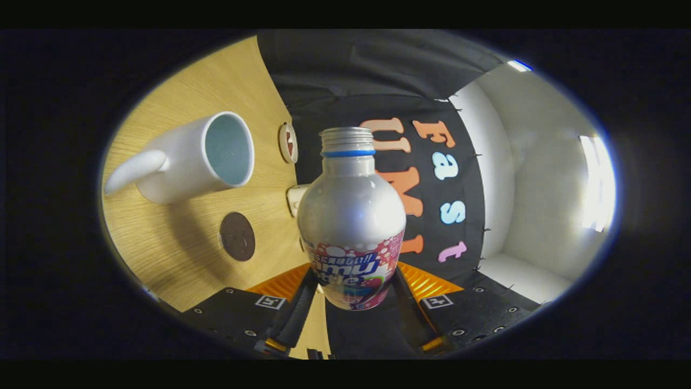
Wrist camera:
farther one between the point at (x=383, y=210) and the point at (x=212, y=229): point at (x=212, y=229)
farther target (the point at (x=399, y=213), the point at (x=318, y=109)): point at (x=318, y=109)
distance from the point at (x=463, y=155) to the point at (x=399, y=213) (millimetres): 1021
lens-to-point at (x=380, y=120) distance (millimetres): 787
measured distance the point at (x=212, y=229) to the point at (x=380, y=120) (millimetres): 857
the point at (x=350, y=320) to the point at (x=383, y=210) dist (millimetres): 1137
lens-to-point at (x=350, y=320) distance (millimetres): 861
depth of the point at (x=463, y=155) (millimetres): 843
